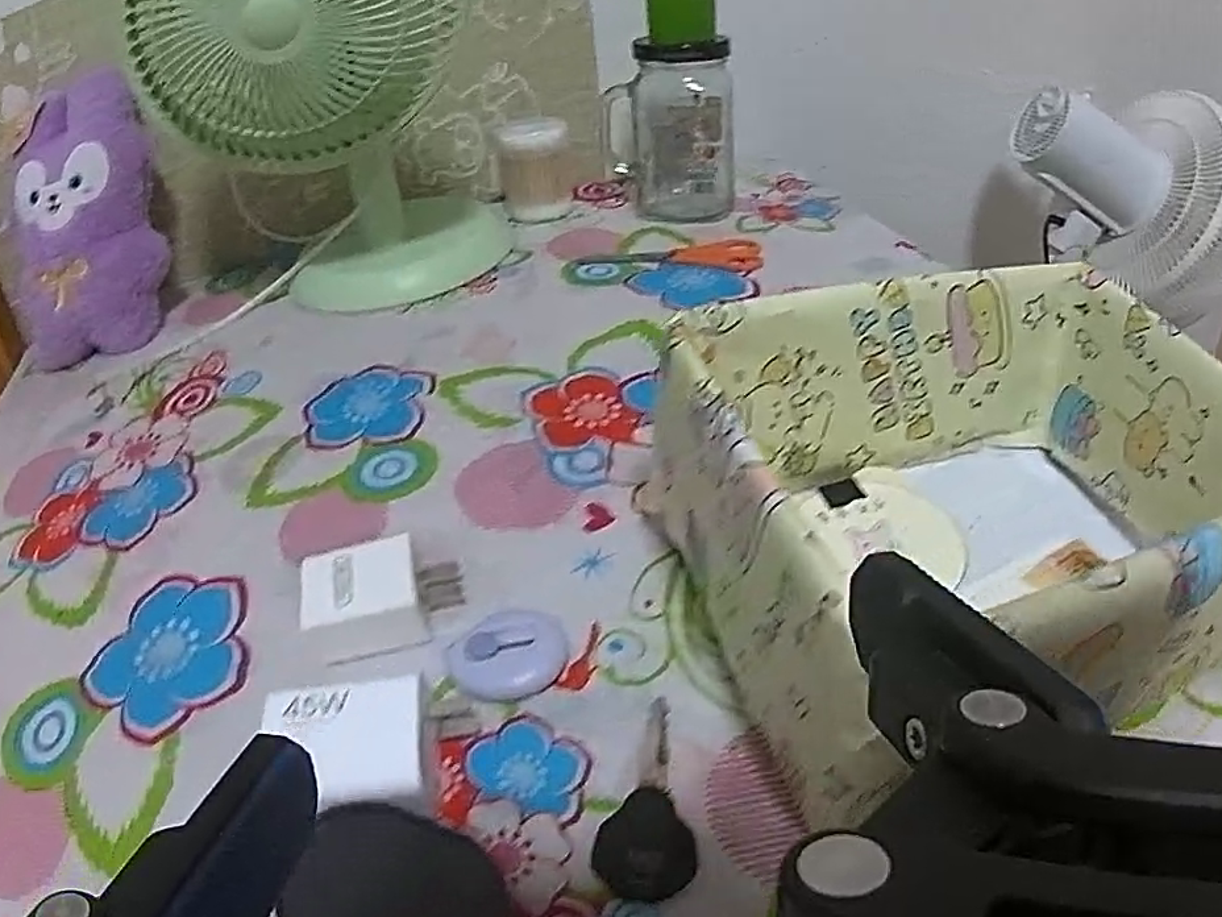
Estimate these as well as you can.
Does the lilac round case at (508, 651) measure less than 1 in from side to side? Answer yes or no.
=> No.
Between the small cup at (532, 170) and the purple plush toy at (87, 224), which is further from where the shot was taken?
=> The small cup.
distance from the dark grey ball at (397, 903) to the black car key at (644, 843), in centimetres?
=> ~7.5 cm.
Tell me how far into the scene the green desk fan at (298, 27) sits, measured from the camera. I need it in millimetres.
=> ~352 mm.
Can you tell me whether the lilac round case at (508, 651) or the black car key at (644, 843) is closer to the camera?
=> The black car key.
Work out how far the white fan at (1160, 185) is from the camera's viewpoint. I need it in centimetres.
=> ~64.3 cm.
